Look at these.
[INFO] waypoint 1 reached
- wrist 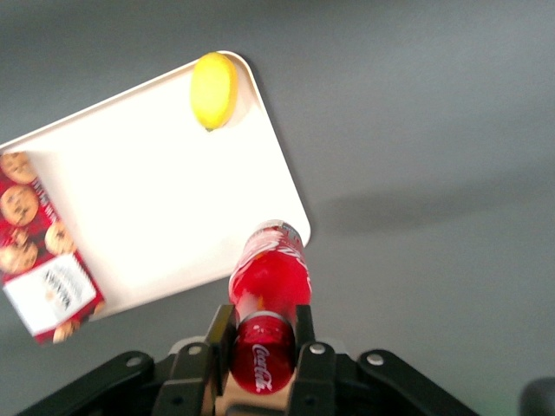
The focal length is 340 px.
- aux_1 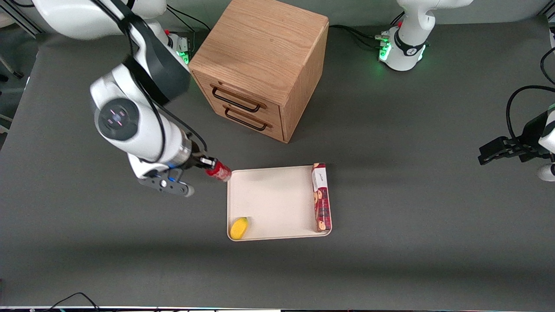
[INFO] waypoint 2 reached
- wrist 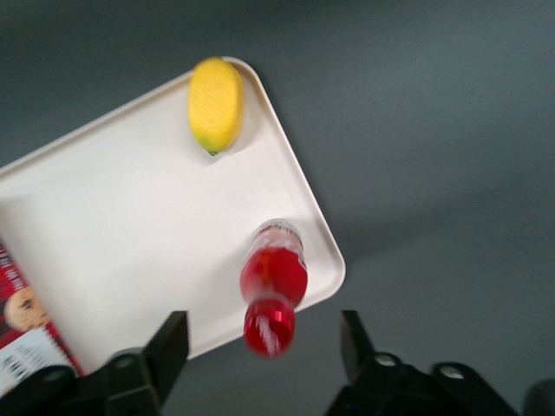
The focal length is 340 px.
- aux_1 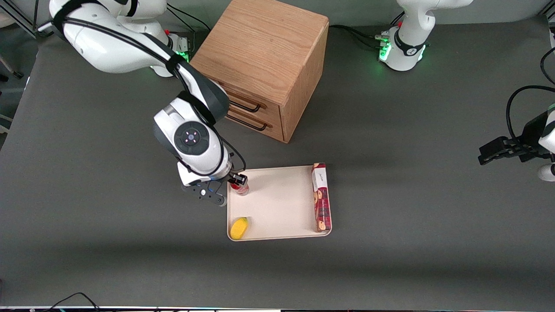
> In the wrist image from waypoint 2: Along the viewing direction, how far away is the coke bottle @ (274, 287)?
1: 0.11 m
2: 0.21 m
2
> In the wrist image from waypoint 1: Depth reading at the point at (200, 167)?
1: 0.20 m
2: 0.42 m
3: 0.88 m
2
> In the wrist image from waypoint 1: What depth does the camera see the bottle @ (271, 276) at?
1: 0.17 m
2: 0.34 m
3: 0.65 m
1
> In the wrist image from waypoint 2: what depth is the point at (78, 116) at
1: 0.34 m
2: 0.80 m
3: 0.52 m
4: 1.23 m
1
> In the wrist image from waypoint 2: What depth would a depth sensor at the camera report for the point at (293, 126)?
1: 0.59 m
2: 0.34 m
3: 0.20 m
2
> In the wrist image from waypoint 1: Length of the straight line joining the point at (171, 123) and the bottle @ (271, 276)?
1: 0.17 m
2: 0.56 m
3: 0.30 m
3
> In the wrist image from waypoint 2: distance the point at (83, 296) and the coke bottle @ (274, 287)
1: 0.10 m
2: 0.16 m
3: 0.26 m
3
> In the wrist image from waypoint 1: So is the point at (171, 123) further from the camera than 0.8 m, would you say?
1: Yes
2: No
2
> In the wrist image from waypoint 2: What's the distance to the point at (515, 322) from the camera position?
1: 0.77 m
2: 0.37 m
2
